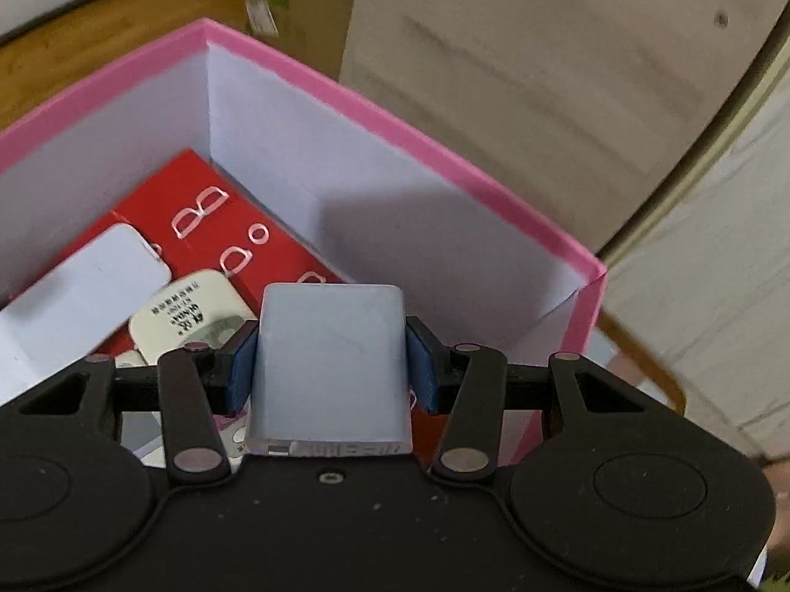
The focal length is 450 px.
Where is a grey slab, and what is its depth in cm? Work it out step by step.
Location: (329, 364)
Edges: (255, 368), (406, 371)
Span in the image = √((406 - 255)² + (371 - 368)²) = 151 px
True span ≈ 4.0 cm
Distance = focal length · true span / span in the image = 450 · 4.0 / 151 = 11.9 cm
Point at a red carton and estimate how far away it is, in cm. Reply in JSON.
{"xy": [191, 195], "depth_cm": 22.8}
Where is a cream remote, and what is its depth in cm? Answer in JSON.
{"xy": [191, 310], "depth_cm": 19.1}
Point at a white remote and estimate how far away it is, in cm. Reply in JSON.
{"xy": [88, 285], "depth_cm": 18.0}
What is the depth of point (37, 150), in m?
0.154
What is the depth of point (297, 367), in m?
0.115
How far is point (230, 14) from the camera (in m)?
1.037
